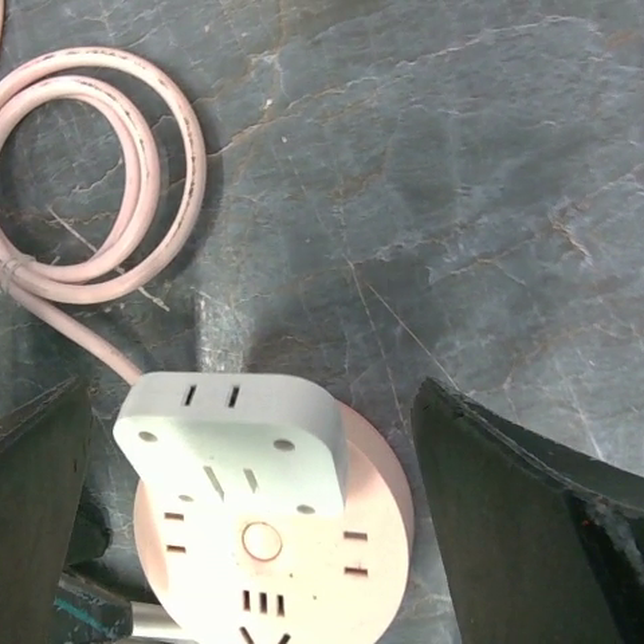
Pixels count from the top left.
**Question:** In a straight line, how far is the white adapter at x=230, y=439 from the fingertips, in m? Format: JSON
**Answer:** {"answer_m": 0.021}

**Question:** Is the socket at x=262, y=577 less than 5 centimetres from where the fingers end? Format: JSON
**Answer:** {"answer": false}

